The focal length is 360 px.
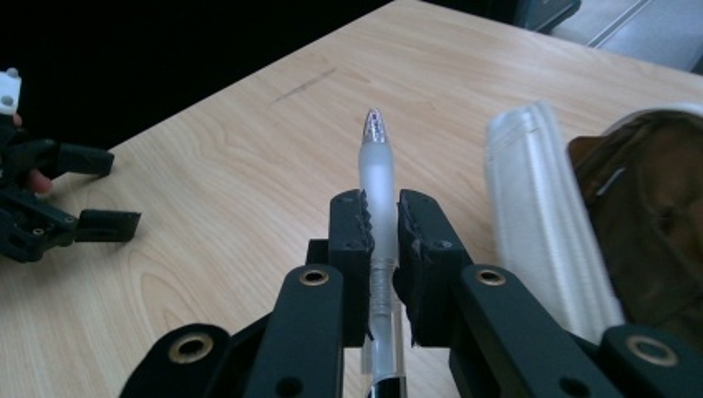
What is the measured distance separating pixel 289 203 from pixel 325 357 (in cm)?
24.1

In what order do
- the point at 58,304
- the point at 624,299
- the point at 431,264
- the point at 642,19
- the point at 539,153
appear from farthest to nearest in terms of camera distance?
the point at 642,19 > the point at 58,304 > the point at 624,299 > the point at 539,153 > the point at 431,264

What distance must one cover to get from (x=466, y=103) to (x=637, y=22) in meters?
1.891

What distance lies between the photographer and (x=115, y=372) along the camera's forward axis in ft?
0.705

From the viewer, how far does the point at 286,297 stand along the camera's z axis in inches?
2.51

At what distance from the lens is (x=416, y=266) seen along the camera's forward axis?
0.260 ft

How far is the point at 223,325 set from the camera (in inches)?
8.89

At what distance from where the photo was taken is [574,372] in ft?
0.159

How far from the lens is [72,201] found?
1.044 ft

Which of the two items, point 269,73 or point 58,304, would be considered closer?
point 58,304

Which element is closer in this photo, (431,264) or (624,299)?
(431,264)

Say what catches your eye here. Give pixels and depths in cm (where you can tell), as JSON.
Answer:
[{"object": "white case", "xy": [538, 216], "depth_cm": 12.9}, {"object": "clear pen", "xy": [377, 174]}]

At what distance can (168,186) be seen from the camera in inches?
12.46

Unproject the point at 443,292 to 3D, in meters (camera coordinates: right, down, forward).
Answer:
(0.019, 0.020, 0.075)

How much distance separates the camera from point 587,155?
20.4cm

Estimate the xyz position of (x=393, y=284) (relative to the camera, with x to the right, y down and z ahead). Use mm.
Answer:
(11, 22, 94)

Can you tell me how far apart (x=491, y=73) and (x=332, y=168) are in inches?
8.00

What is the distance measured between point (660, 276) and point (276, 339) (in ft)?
0.624
